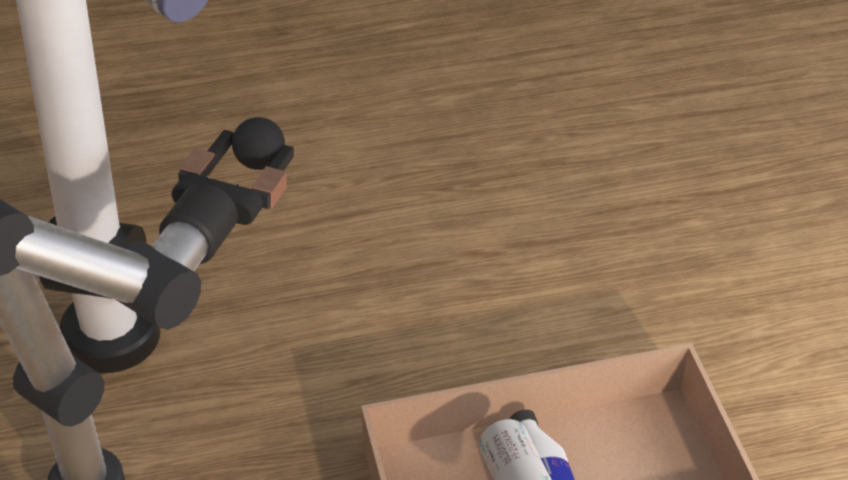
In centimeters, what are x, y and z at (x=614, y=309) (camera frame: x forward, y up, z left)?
(176.7, -8.5, -23.3)

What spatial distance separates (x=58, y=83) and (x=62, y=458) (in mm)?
386

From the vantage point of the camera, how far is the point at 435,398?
157.9 centimetres

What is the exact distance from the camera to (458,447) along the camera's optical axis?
161.6cm

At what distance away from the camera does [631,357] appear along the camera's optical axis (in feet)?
5.29

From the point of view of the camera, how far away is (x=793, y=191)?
1916 mm

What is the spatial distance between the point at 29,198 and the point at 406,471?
671 millimetres

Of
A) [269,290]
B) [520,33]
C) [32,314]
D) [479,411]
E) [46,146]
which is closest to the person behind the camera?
[32,314]

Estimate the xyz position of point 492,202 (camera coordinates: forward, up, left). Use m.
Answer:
(1.903, 0.049, -0.090)

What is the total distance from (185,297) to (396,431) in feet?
1.16

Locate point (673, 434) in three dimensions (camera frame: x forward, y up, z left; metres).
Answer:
(1.627, -0.219, -0.281)

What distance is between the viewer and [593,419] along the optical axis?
1643mm

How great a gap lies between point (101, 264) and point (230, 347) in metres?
0.44

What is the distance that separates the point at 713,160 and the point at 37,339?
0.99 metres

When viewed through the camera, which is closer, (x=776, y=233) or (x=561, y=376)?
(x=561, y=376)

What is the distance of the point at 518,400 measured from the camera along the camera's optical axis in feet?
5.30

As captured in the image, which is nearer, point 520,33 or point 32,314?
point 32,314

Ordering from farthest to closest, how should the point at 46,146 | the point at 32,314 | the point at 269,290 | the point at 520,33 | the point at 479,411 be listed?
the point at 520,33 > the point at 269,290 > the point at 479,411 > the point at 46,146 > the point at 32,314

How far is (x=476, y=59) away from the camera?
212.0cm

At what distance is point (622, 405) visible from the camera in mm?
1657

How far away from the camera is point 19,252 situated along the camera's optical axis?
125.9 centimetres

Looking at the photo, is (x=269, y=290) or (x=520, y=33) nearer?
(x=269, y=290)

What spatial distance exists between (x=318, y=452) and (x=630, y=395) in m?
0.36
